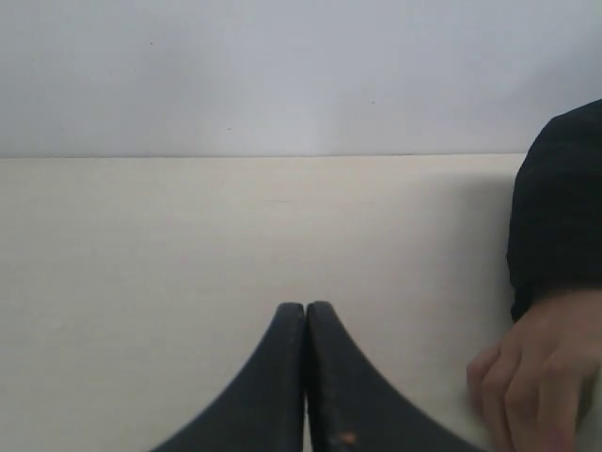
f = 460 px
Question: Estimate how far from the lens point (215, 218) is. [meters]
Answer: 0.540

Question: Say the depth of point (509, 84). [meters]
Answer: 0.633

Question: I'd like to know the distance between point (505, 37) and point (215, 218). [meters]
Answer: 0.433

